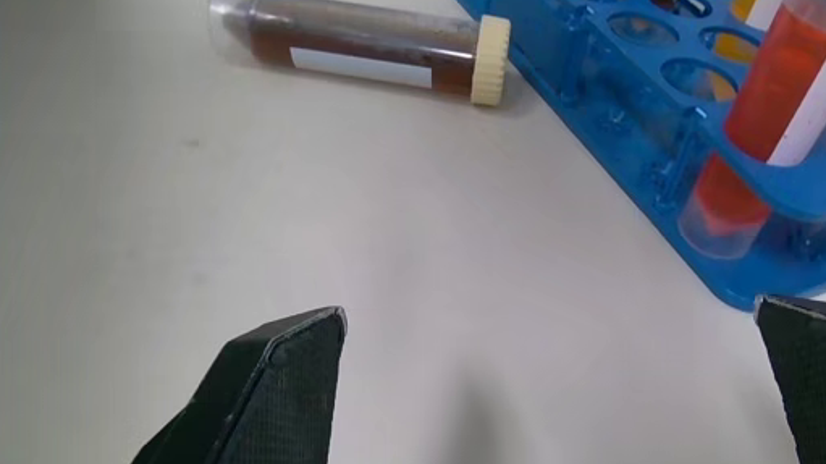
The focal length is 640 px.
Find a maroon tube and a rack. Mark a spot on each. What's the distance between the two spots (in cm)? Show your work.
Maroon tube: pixel (340, 47), depth ~ 24.0 cm
Rack: pixel (594, 44), depth ~ 25.3 cm
Offset in the image plane ~ 9.8 cm
Depth offset = 25.3 - 24.0 = 1.3 cm
Total distance = sqrt(offset in the image plane**2 + depth offset**2) = sqrt(9.8**2 + 1.3**2) = 9.9 cm
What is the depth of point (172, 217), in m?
0.19
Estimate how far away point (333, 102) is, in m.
0.25
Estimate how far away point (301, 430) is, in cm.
8.2
